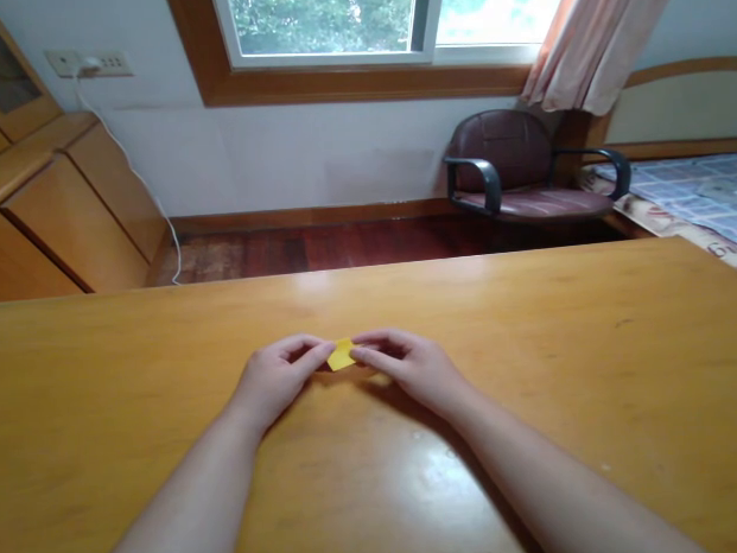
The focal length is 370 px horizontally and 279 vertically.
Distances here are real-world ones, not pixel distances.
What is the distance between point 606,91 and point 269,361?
184.0cm

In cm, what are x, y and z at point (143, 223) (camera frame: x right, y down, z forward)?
(-95.4, -29.8, 156.0)

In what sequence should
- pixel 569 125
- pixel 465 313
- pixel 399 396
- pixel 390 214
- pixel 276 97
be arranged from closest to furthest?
pixel 399 396, pixel 465 313, pixel 276 97, pixel 569 125, pixel 390 214

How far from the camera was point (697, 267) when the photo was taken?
610 millimetres

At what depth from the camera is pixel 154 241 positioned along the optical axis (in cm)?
163.6

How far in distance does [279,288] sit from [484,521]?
17.07 inches

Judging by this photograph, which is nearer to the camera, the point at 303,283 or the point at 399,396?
the point at 399,396

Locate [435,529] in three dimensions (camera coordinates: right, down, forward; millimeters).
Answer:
(56, 286, 310)

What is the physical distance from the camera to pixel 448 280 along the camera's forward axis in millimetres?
591

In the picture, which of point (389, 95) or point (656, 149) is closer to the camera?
point (389, 95)

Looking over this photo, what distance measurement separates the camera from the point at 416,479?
1.116 ft

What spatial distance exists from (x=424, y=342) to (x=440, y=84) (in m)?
1.59

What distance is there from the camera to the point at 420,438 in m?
0.37

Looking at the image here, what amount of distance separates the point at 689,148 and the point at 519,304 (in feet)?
6.21

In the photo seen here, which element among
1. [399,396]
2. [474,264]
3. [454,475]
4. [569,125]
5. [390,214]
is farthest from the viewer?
[390,214]

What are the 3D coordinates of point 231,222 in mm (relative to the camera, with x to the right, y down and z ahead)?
(-689, -358, 1851)

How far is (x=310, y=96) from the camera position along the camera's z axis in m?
1.48

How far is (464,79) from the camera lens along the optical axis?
4.895 ft

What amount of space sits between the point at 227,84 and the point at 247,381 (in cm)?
153.0

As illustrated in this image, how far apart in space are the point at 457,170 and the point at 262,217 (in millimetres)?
978

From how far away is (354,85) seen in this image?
4.799 ft

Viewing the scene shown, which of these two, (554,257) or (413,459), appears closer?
(413,459)

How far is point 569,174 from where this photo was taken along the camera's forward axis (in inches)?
66.59
